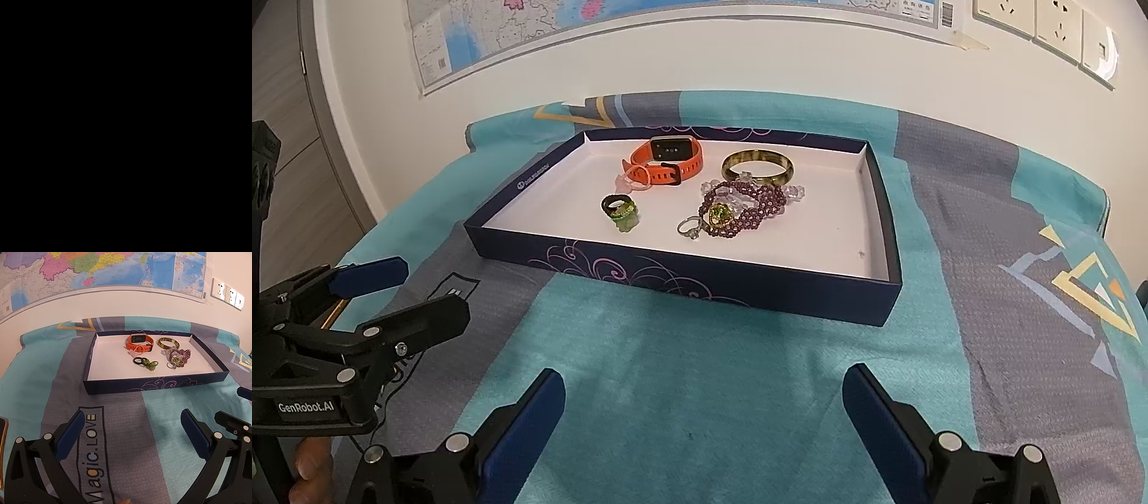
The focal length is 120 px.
<question>hey which is further back, the cloth @ (92, 446) or pixel (203, 310)</question>
<answer>Looks like pixel (203, 310).</answer>
<question>I'd like the distance from the camera to pixel (136, 400). Report lengths in cm.</question>
<answer>Looks like 18.5 cm.</answer>
<question>Work out how far pixel (122, 417) is from the camera's viewpoint. Report lengths in cm.</question>
<answer>Pixel (122, 417) sits about 16.4 cm away.</answer>
<question>Estimate the distance that separates pixel (66, 293) and the cloth @ (92, 446). Report lengths in cm.</question>
<answer>Roughly 42.5 cm.</answer>
<question>Distance of pixel (118, 287) from the lens? Report lengths in cm.</question>
<answer>The depth is 29.8 cm.</answer>
<question>is the camera less than 55 cm away from pixel (123, 325)
Yes or no?</question>
<answer>Yes</answer>
<question>What's the depth of pixel (144, 300) in this frame? Report lengths in cm.</question>
<answer>Roughly 33.2 cm.</answer>
